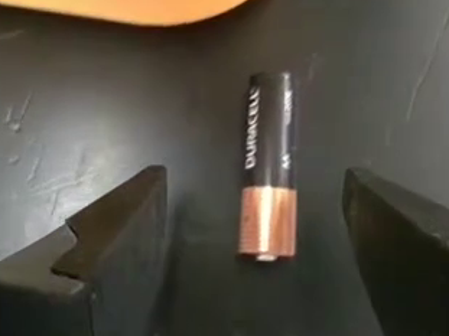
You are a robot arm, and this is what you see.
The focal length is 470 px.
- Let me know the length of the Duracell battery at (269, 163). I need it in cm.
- 5.4 cm
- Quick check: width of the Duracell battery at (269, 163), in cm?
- 1.4 cm
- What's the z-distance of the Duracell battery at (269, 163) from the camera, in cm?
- 13.2 cm
